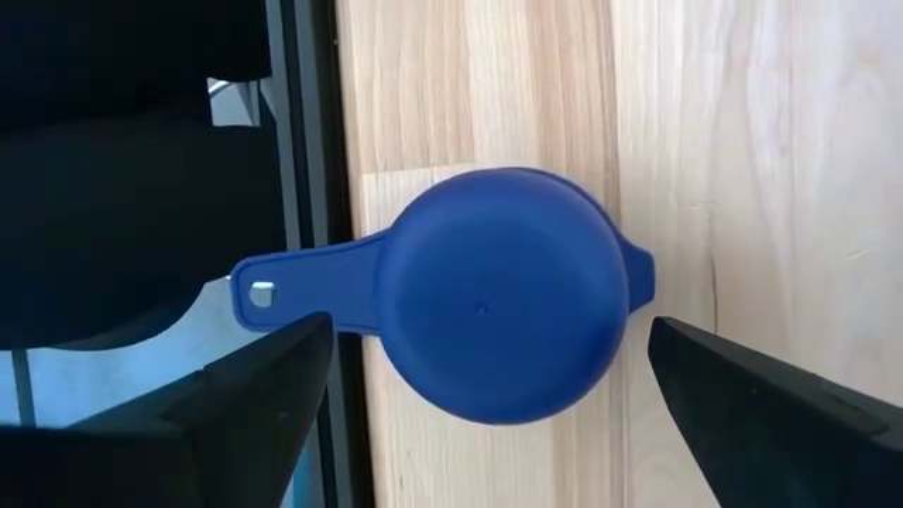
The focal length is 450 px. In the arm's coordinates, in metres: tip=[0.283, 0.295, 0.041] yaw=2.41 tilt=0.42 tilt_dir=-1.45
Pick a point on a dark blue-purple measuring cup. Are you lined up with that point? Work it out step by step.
Dark blue-purple measuring cup: at (501, 297)
Spot straight below the gripper: (499, 332)
Error right in the picture ≈ 0.001 m
Error up in the picture ≈ 0.009 m
Picture right, in the arm's axes = (cos(yaw), sin(yaw)) = (cos(2.41), sin(2.41)) = (-0.744, 0.668)
Picture up, in the arm's axes = (-sin(yaw), cos(yaw)) = (-0.668, -0.744)
Move = error right * picture right + error up * picture up = 0.001 * (-0.744, 0.668) + 0.009 * (-0.668, -0.744) = (-0.007, -0.006) m
Goal = tip + move = (0.283, 0.295) + (-0.007, -0.006) = (0.276, 0.289) m
Length of the move = sqrt((-0.007)^2 + (-0.006)^2) = 0.009 m
Lined up (within 0.02 m)? 0.009 < 0.02, so yes
